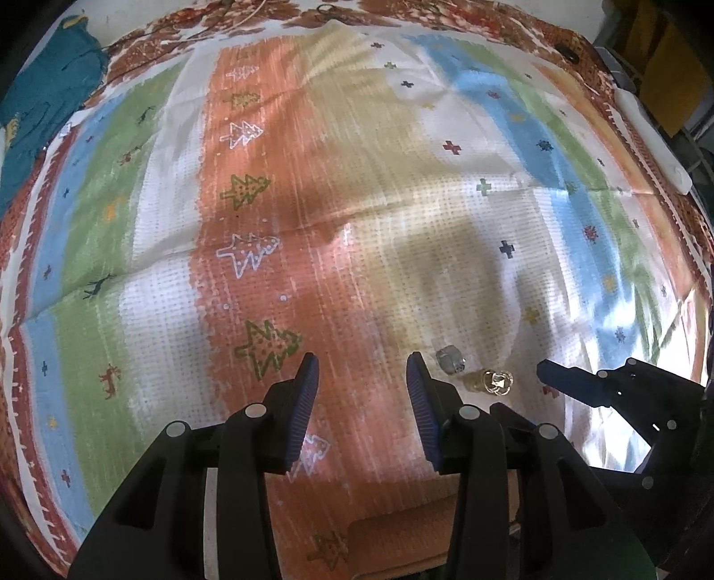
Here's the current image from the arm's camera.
Operator: How far is pixel (379, 296) to pixel (419, 484) in inches? Round it. Reply in plain English.
Robot: Close to 5 in.
Operator: how far away is pixel (419, 484) from the camera in this shot
(in inches) Round it. Reply in plain English.
Robot: I'd say 6 in.
Operator: Range to pixel (322, 177) in inches? Round it. Reply in plain English.
Robot: I'd say 8 in.
Operator: For this image, determine the depth of pixel (263, 286). (in inches) Round it. Reply in plain English.
Robot: It's 7 in away.
